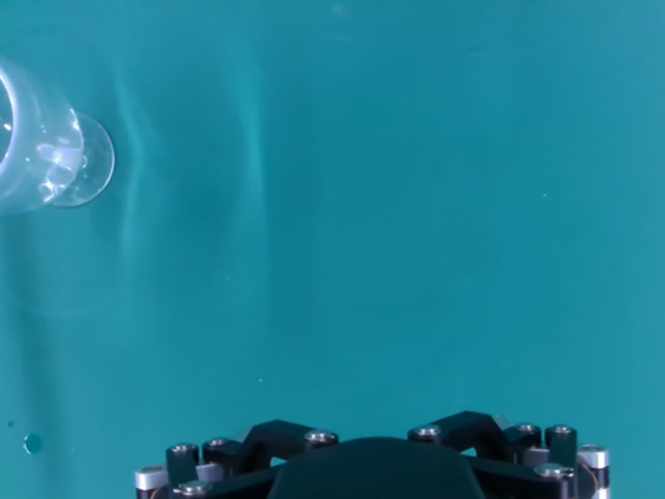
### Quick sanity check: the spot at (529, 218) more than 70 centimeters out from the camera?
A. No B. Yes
A

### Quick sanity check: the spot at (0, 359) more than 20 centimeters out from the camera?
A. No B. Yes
B

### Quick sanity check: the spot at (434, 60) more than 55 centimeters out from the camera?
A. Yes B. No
B

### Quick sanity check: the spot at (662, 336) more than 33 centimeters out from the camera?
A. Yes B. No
A

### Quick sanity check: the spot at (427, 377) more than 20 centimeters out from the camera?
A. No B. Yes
B

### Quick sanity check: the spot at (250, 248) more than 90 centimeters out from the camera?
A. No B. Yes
A

